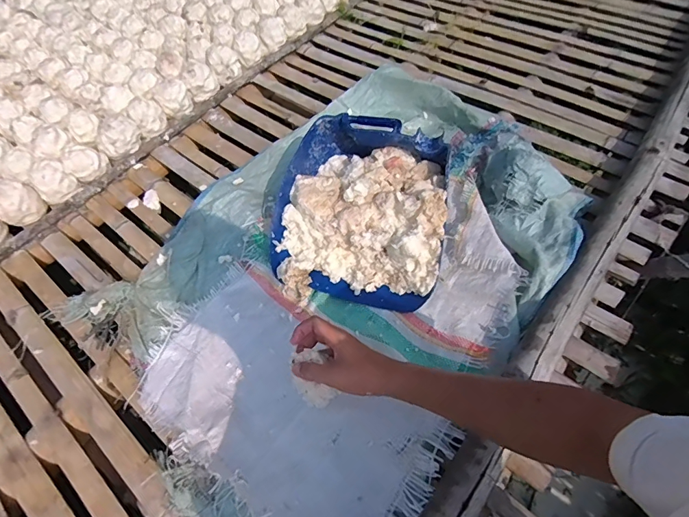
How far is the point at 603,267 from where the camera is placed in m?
0.64

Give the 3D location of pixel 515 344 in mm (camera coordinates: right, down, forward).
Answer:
(261, 131, 627)

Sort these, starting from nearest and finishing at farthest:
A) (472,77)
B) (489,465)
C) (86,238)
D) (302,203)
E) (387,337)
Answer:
(489,465) → (387,337) → (302,203) → (86,238) → (472,77)

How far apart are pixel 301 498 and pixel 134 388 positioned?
328 mm

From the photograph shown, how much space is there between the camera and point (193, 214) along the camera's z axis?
33.51 inches

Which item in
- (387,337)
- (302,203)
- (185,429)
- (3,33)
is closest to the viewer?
(185,429)

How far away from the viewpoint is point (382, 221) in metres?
0.70

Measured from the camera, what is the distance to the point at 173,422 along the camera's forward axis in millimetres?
604

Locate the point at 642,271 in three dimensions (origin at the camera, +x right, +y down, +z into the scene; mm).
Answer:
(515, 23, 707)

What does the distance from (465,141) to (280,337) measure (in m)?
0.56

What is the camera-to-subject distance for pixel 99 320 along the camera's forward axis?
2.435 ft

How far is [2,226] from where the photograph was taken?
852mm

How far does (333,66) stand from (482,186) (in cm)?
59.8

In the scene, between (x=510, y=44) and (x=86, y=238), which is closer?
(x=86, y=238)

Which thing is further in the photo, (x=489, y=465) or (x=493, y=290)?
(x=493, y=290)

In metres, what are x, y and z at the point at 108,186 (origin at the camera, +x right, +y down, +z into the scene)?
(-0.535, -0.163, 0.943)

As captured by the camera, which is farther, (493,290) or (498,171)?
(498,171)

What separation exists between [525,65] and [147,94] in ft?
3.07

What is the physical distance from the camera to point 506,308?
66.1 centimetres

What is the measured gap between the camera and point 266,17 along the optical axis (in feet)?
3.77

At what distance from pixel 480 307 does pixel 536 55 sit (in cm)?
75.9

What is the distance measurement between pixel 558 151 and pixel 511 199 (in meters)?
0.22

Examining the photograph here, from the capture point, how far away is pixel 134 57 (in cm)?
108.0
